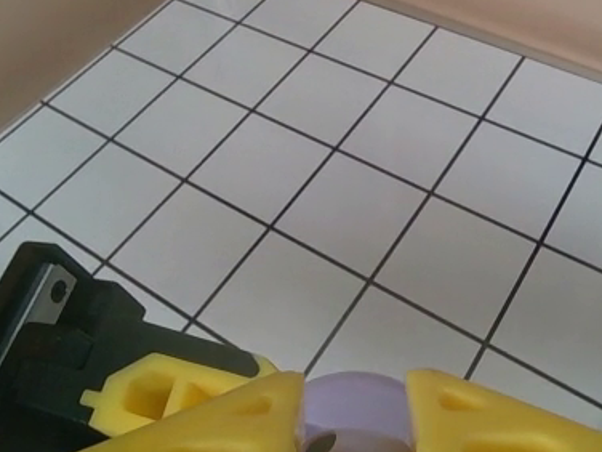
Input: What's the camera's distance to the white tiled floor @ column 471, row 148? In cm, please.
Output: Approximately 56.3 cm
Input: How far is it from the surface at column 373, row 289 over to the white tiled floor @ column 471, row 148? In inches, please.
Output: Approximately 6.6 in
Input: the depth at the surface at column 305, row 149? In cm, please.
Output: Approximately 58.7 cm
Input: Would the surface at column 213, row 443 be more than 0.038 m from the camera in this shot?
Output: Yes
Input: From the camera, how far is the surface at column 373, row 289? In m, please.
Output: Approximately 0.499 m
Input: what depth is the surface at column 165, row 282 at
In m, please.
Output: Approximately 0.527 m
